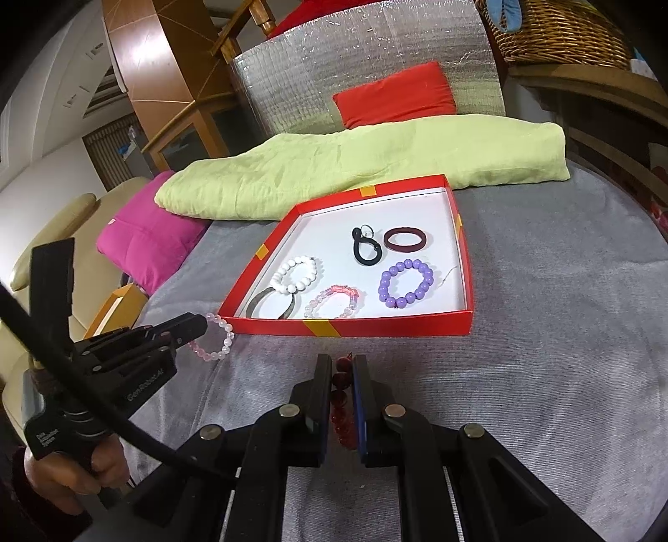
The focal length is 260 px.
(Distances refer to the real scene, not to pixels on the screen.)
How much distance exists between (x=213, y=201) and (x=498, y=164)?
543 millimetres

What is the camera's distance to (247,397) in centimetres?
21.4

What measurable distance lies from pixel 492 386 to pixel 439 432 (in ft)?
0.369

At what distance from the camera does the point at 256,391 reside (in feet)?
0.711

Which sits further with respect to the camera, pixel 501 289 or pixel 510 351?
pixel 501 289

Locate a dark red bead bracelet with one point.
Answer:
(341, 400)

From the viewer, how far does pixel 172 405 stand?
23.4 cm

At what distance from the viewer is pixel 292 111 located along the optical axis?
0.842 metres

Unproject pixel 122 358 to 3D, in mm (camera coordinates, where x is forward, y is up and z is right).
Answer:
(114, -41, -135)

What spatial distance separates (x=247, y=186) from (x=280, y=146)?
0.261m

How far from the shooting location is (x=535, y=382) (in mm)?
135

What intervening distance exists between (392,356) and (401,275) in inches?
3.54

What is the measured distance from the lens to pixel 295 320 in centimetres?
22.2

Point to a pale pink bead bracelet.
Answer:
(214,337)

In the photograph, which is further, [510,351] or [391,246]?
[391,246]

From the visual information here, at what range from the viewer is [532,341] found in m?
0.157

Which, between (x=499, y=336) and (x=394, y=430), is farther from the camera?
(x=499, y=336)

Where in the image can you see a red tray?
[375, 327]

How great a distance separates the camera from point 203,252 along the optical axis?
0.516 m

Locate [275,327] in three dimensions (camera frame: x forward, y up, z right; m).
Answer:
(0.246, -0.034, -0.062)
